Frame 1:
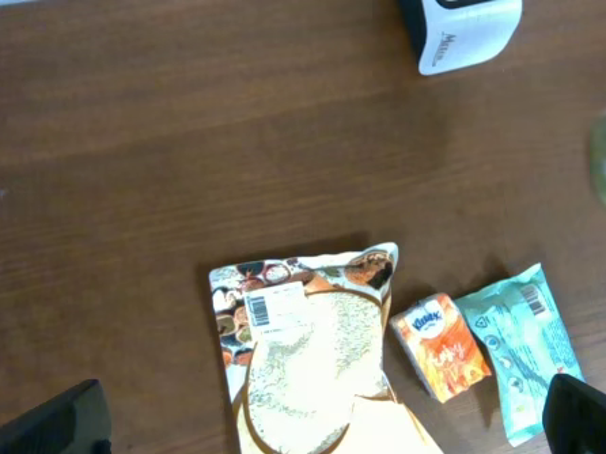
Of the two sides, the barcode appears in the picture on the right.
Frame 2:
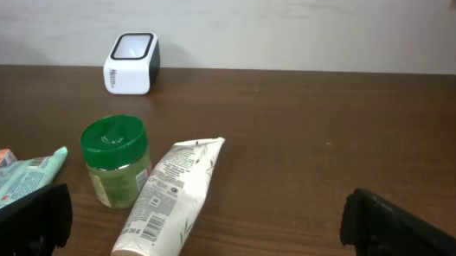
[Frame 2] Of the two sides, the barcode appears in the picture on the left.
